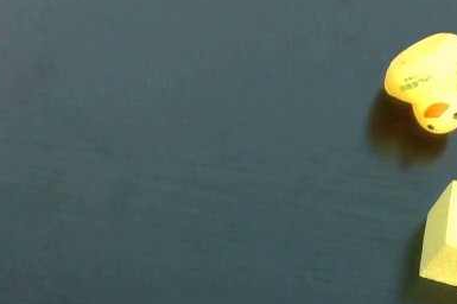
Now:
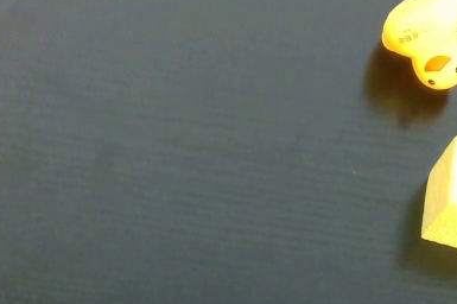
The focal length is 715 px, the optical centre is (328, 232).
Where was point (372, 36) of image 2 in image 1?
[375, 82]
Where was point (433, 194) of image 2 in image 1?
[431, 234]
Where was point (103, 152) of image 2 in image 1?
[120, 193]
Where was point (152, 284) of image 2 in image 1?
out of view
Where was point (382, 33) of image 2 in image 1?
[385, 81]
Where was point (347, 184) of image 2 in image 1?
[349, 224]
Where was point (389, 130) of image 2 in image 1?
[391, 171]
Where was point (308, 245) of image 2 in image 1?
[311, 282]
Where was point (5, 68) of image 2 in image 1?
[29, 113]
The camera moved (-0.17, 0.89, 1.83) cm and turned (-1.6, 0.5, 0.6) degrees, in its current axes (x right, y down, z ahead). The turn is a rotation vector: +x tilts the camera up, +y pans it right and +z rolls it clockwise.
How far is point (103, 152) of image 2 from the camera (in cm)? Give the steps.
Same point in image 1: (120, 193)
Lens distortion: small
With the camera's turn undone = (120, 193) rotated by (1.6, -0.5, -0.6) degrees = (112, 175)
Shift in y = 175 − 152 = 23 px
Pixels from centre = 175 − 232 = -57 px
Depth = (focal length × move down − pixels from centre × move ahead) / shift = (715 × 0.89 − (-57) × 1.83) / 23 = (636.35 − (-104.31)) / 23 = 740.66 / 23 = 32.2 cm
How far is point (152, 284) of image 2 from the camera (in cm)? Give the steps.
Same point in image 1: out of view, so can't triangulate
Depth by eye ≈ 30.2 cm
